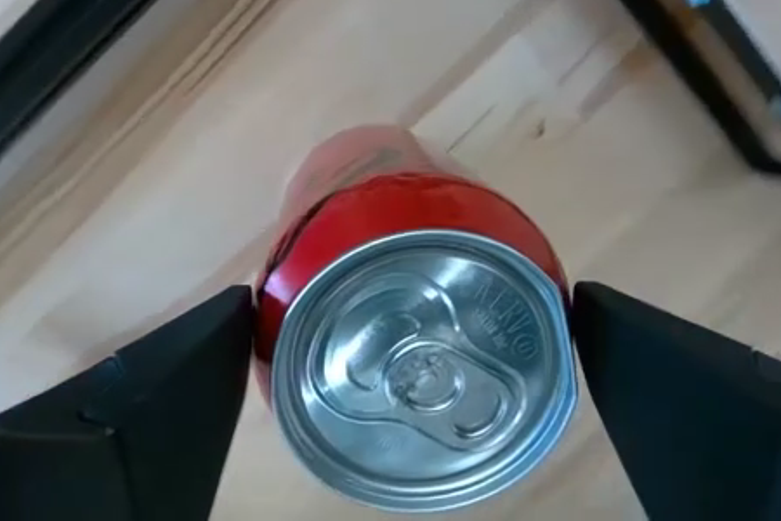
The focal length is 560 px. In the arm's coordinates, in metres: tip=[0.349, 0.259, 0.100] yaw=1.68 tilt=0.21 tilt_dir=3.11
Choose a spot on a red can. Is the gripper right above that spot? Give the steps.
Red can: pixel (413, 349)
Spot straight below the gripper: (418, 311)
Offset right in the picture ~ -0.001 m
Offset up in the picture ~ -0.003 m
Picture right, in the arm's axes = (cos(yaw), sin(yaw)) = (cos(1.68), sin(1.68)) = (-0.109, 0.994)
Picture up, in the arm's axes = (-sin(yaw), cos(yaw)) = (-0.994, -0.109)
Move = offset right * picture right + offset up * picture up = -0.001 * (-0.109, 0.994) + (-0.003) * (-0.994, -0.109) = (0.003, -0.001) m
New position = tip + move = (0.349, 0.259) + (0.003, -0.001) = (0.352, 0.258) m
Distance to move = sqrt(0.003**2 + (-0.001)**2) = 0.003 m
Lined up (within 0.02 m)? 0.003 < 0.02, so yes
